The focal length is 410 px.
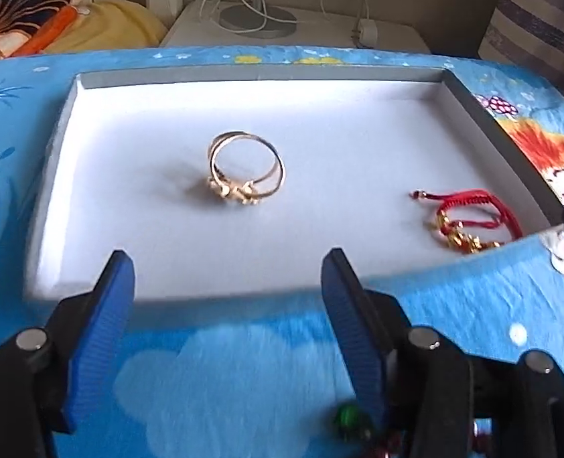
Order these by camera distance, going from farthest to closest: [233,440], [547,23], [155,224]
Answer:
[547,23] > [155,224] > [233,440]

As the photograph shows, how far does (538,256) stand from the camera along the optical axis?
0.231 meters

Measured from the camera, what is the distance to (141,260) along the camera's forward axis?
18.8 cm

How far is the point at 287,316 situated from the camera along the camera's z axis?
7.19 inches

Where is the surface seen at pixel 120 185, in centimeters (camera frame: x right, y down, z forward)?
(-8.8, -2.3, 21.3)

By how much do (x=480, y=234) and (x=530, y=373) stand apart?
17.6 cm

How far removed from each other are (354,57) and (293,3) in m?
0.535

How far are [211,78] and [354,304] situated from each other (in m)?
0.213

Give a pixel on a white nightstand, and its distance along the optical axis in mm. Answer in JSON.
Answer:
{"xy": [297, 32], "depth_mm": 700}

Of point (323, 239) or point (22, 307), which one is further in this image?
point (323, 239)

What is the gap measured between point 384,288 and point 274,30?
640mm

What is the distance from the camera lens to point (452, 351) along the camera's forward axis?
0.078 metres

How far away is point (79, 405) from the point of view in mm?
69

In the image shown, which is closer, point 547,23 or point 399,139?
point 399,139

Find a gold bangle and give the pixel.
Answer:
[247, 166]

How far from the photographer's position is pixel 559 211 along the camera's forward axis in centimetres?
21.8

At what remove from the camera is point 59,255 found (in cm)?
17.7

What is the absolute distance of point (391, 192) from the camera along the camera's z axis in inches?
9.61

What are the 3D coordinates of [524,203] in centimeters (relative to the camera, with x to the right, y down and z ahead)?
(16.4, -1.0, 24.3)

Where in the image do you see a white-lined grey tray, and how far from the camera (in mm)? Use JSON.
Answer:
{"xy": [491, 132], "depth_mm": 270}
